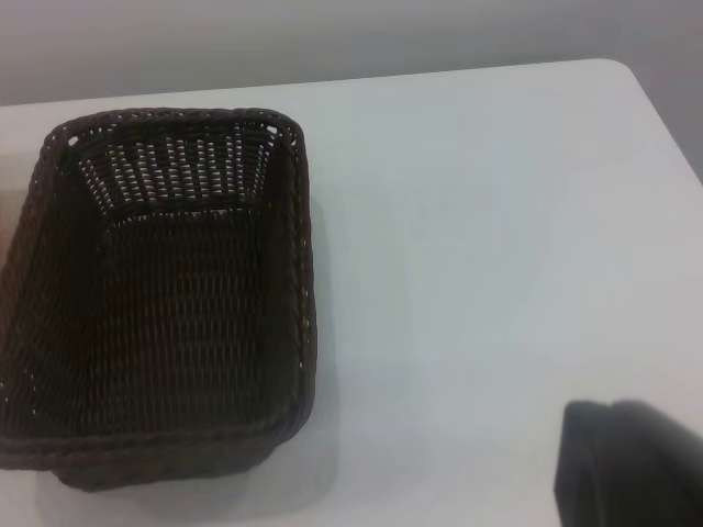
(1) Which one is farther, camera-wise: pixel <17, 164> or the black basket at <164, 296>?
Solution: pixel <17, 164>
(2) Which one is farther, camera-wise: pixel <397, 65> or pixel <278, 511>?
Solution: pixel <397, 65>
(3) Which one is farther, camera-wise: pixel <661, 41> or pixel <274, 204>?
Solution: pixel <661, 41>
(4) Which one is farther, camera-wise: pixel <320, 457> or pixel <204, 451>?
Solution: pixel <320, 457>
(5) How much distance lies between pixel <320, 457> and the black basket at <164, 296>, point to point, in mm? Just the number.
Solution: 186
